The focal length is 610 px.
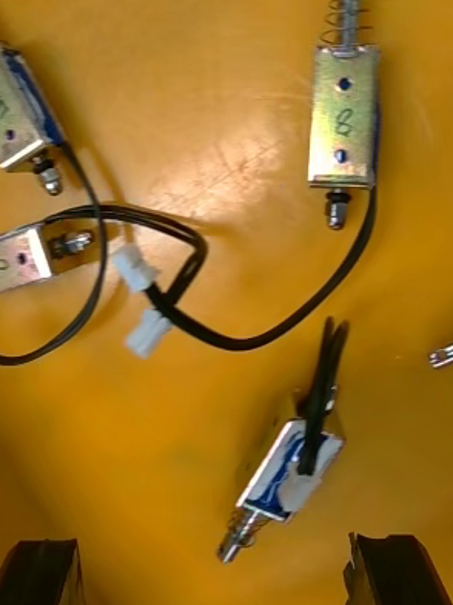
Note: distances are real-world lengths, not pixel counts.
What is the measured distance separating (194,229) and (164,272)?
1.4 cm

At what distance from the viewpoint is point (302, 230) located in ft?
0.493

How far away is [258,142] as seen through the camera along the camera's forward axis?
147 millimetres

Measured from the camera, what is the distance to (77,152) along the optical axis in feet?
0.517

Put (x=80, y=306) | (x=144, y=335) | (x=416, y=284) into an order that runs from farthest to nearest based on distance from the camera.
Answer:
1. (x=80, y=306)
2. (x=416, y=284)
3. (x=144, y=335)

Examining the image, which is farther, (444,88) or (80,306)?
(80,306)

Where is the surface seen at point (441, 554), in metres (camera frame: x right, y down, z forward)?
(0.058, 0.067, 0.165)

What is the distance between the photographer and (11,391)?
0.592ft

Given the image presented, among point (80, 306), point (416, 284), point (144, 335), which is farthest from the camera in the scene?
point (80, 306)

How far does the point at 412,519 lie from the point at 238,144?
0.357 feet

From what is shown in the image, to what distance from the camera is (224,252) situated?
6.14 inches

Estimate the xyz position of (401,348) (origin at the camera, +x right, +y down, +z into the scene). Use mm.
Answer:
(44, 11, 153)

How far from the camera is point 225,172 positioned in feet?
0.495

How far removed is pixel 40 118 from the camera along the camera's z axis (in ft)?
0.477

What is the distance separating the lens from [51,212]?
163 mm

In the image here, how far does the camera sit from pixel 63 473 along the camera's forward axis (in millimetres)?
185

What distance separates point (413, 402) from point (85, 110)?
0.113m

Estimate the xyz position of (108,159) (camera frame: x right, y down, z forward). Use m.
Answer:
(-0.031, -0.037, 0.156)

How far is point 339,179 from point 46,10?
8.8 centimetres

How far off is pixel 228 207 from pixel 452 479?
0.298ft

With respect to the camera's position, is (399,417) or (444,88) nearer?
(444,88)

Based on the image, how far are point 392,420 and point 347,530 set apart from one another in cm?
3.5

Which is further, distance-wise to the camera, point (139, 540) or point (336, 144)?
point (139, 540)
